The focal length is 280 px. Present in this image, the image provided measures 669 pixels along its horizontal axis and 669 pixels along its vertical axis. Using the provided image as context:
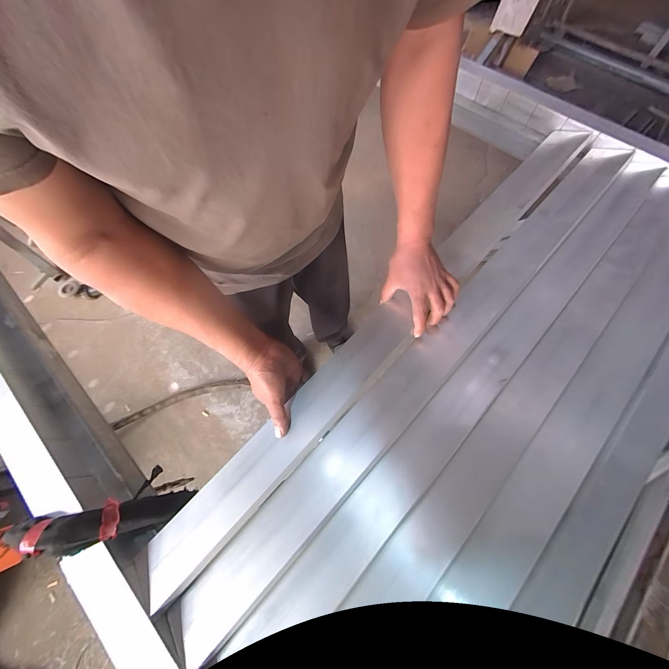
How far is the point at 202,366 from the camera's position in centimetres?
136.8

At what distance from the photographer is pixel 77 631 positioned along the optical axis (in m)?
0.961

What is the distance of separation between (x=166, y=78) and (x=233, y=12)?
0.169ft

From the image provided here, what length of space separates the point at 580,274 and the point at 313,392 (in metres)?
0.537

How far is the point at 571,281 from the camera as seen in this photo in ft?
1.696

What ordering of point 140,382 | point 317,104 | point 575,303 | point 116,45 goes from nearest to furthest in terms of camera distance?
point 116,45 < point 317,104 < point 575,303 < point 140,382

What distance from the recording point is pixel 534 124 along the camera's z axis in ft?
2.356

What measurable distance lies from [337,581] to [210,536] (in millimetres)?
178

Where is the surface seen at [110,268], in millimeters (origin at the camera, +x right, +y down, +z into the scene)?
(-243, -71, 304)

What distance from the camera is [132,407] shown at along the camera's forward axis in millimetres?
1321

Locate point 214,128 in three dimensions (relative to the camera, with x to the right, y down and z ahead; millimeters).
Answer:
(-84, -145, 197)

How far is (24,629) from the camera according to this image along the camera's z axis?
103.4cm

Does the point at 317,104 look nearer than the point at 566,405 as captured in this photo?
Yes

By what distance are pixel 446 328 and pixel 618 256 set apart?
0.343 meters

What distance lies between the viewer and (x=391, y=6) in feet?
0.678

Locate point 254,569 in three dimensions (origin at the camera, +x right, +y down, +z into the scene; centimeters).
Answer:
(-10.6, 31.1, 37.1)

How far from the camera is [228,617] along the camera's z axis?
1.153 ft

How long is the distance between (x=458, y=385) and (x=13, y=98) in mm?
516

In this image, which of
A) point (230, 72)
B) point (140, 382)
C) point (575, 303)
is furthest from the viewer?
point (140, 382)

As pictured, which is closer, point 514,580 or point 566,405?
point 514,580

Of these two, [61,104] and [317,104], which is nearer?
[61,104]

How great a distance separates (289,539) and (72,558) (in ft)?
0.905

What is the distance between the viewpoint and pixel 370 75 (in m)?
0.241
